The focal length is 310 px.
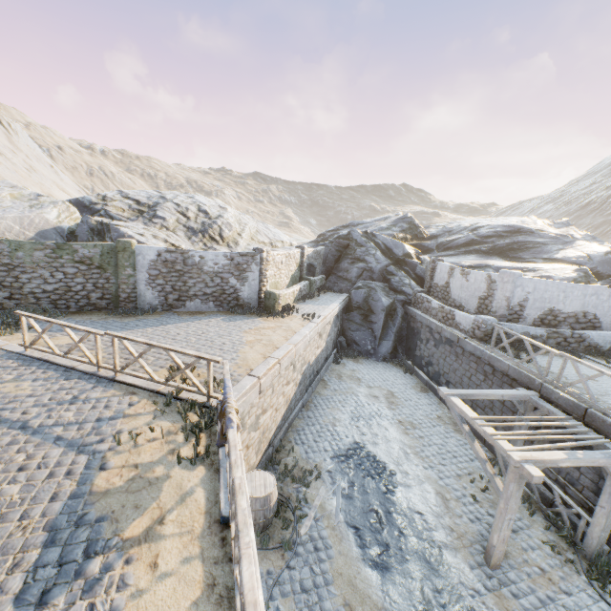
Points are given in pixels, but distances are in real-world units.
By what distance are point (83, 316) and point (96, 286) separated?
1.40m

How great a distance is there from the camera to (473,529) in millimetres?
8328

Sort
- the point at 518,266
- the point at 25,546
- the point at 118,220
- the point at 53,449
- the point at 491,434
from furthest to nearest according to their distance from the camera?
the point at 518,266 → the point at 118,220 → the point at 491,434 → the point at 53,449 → the point at 25,546

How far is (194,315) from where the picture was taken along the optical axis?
14203mm

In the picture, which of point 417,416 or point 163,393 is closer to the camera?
point 163,393

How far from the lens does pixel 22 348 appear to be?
930 cm

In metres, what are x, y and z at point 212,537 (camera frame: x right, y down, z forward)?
(-1.29, 3.22, 4.23)

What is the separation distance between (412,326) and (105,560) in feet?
58.8

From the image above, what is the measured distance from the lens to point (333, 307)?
17312mm

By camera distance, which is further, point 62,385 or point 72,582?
point 62,385

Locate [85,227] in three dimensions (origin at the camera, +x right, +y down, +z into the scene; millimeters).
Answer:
(-11227, -3970, 15586)

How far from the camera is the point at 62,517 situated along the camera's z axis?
14.2 feet

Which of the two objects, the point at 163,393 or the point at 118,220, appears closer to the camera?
the point at 163,393

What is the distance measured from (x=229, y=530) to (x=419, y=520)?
6.51m

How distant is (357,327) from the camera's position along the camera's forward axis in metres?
20.0

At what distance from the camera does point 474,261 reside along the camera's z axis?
914 inches

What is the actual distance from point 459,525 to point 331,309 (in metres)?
10.6

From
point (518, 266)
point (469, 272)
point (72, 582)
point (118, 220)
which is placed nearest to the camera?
point (72, 582)

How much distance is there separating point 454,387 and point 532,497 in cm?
542

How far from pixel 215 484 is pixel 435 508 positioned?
7.13m

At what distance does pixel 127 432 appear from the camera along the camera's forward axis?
6.14 meters

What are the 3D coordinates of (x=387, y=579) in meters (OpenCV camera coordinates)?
(1.85, 6.22, 6.92)

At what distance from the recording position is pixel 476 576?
23.5ft
